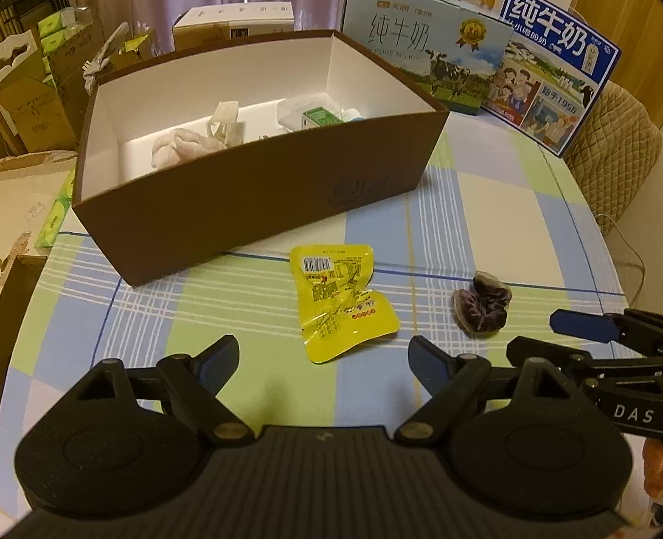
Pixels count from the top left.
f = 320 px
Prompt: How far back from the lens is pixel <431, 100>, in cm? Just the number.
Response: 28.3

Prompt: How far away does the yellow snack packet @ <343, 301> sit from the point where this was shot, in cm? Just the number.
Response: 26.3

Prompt: Next, the distance between the white box @ <232, 21> and the dark purple scrunchie @ <483, 307>. (Unit: cm) Just the number.
Response: 48.0

Prompt: Check which of the dark purple scrunchie @ <483, 307> and the white box @ <232, 21> is farther from the camera.
Response: white box

Prompt: what is distance of the brown open box @ <265, 193> to the camera
(Unit: cm) Just the number.
Response: 25.3

